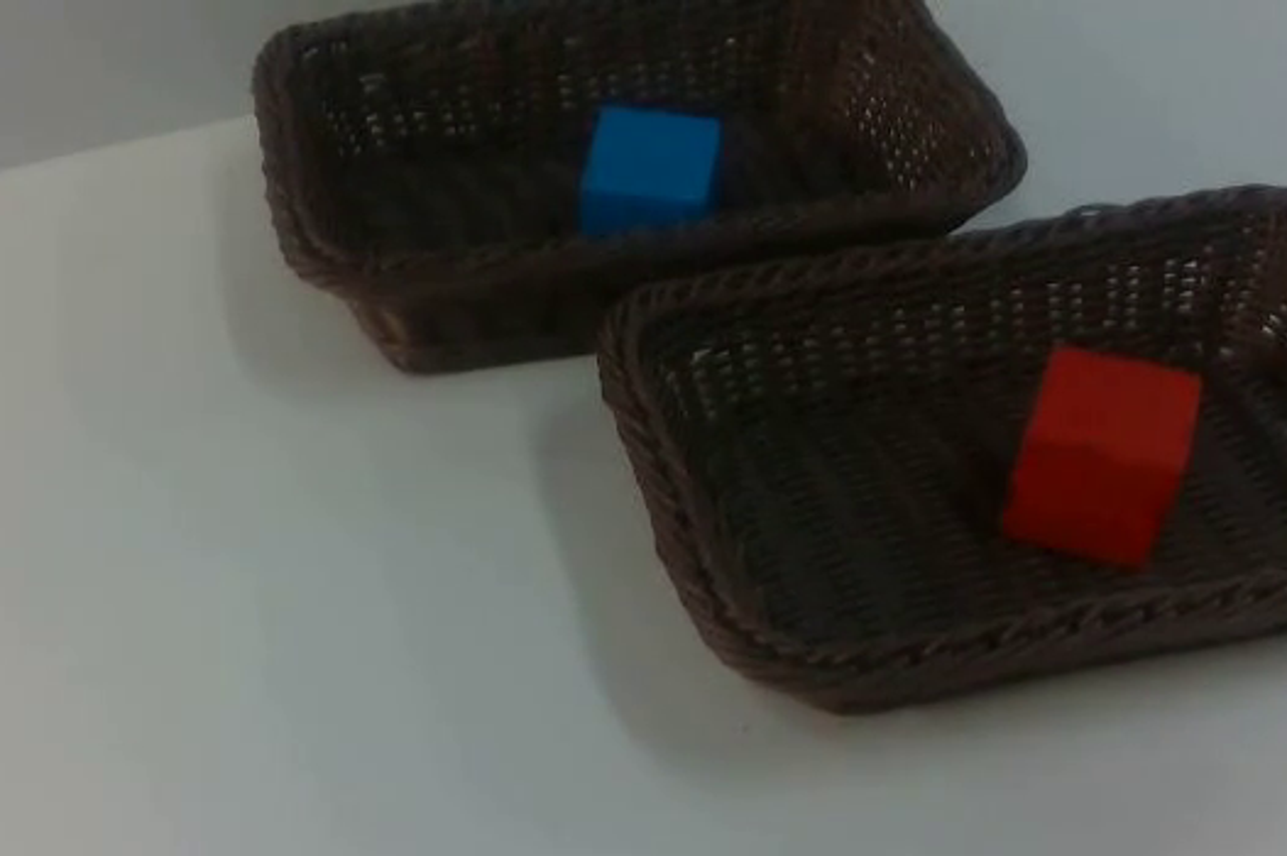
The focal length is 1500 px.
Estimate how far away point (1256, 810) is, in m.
0.465
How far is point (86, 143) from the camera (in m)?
0.722
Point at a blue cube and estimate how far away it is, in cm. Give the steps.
Location: (649, 172)
Opposite edges: (589, 168), (713, 183)
Apparent size = √((713 - 589)² + (183 - 168)²) = 125 px
True size ≈ 4.9 cm
Distance = focal length · true size / apparent size = 1500 · 4.9 / 125 = 58.8 cm
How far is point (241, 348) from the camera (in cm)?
62.6
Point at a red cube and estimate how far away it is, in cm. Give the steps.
Location: (1107, 446)
Opposite edges: (1079, 553), (1127, 361)
Apparent size = √((1127 - 1079)² + (553 - 361)²) = 198 px
True size ≈ 6.6 cm
Distance = focal length · true size / apparent size = 1500 · 6.6 / 198 = 50.0 cm
